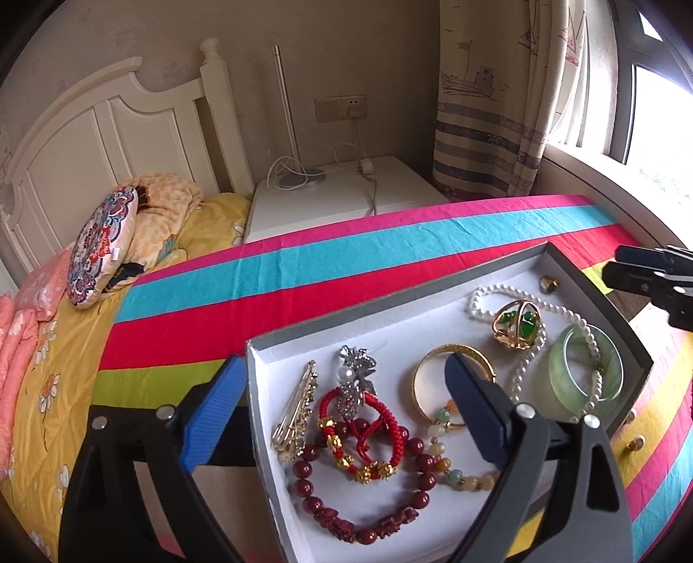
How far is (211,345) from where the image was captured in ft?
0.680

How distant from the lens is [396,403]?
15.6 cm

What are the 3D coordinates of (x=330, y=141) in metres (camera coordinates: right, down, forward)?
(-0.052, -0.497, 0.834)

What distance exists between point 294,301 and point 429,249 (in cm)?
14.5

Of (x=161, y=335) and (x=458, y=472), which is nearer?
(x=458, y=472)

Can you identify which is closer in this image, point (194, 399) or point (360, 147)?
point (194, 399)

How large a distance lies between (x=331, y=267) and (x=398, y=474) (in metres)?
0.192

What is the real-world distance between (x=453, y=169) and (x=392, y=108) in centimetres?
35.9

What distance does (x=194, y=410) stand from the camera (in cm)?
6.6

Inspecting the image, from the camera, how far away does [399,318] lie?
7.83 inches

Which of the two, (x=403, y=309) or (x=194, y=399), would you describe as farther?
(x=403, y=309)

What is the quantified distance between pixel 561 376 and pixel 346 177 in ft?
2.523

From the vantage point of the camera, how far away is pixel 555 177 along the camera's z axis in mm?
426

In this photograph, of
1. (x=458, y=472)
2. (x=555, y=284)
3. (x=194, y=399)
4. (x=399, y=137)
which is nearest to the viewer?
(x=194, y=399)

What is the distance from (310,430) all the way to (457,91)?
0.775 m

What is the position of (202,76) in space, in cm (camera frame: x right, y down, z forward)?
(-42.8, -62.5, 53.0)

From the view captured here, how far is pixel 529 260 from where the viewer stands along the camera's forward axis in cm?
21.4

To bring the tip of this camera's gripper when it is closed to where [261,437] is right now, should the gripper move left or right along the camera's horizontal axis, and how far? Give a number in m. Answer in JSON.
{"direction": "left", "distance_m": 0.046}

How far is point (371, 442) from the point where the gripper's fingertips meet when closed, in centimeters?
6.1

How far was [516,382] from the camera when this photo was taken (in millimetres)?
146

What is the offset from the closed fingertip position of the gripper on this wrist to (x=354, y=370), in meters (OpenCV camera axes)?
(0.006, 0.017, 0.025)

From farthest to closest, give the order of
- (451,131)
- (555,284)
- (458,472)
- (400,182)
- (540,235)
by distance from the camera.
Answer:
(400,182), (451,131), (540,235), (555,284), (458,472)

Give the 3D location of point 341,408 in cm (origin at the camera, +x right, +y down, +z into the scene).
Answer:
(-0.2, 7.3, 14.7)

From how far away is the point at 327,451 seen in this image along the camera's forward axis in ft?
0.452

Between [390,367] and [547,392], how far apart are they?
121 millimetres

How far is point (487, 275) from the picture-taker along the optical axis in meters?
0.206

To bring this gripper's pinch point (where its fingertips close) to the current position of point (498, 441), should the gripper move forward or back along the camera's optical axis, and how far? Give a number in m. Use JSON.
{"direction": "back", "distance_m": 0.072}
